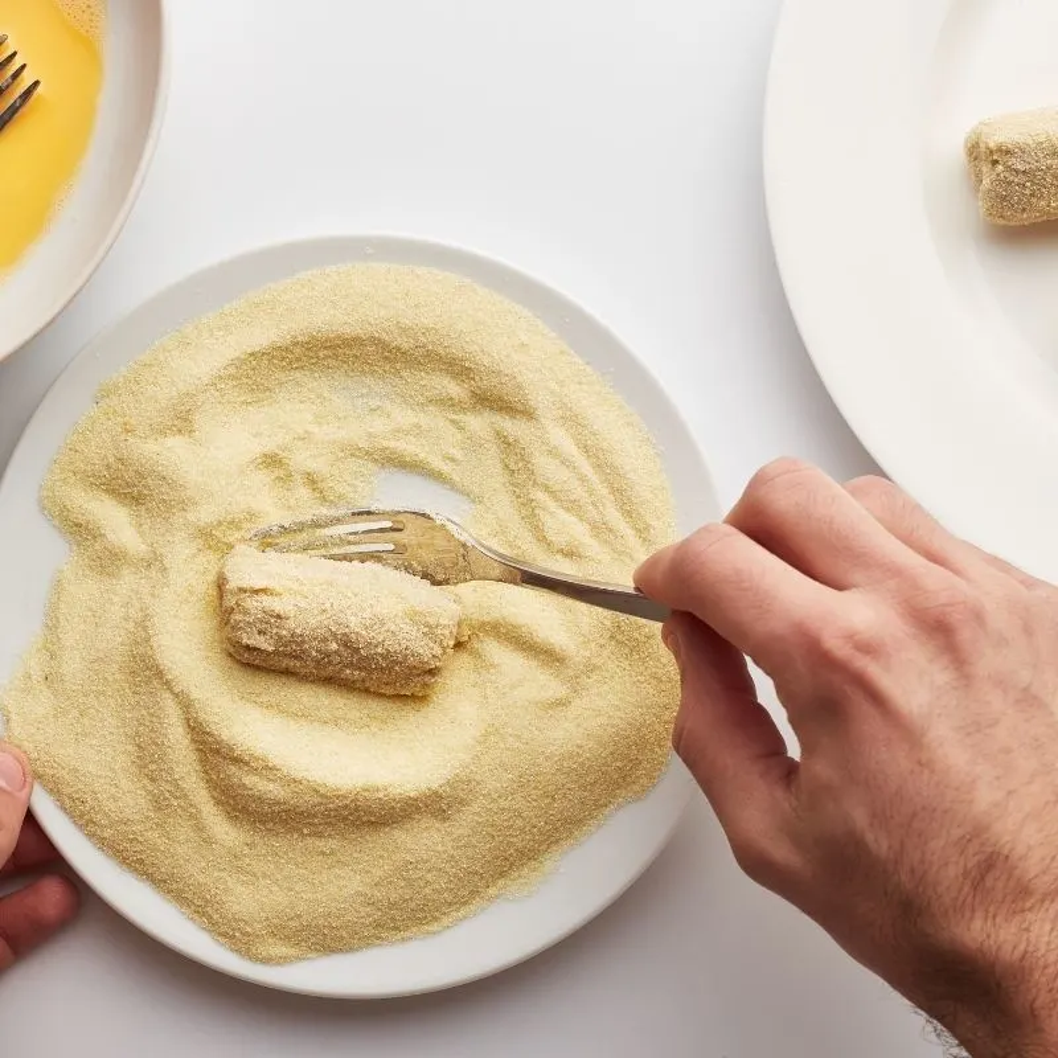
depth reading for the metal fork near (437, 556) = 53.7cm
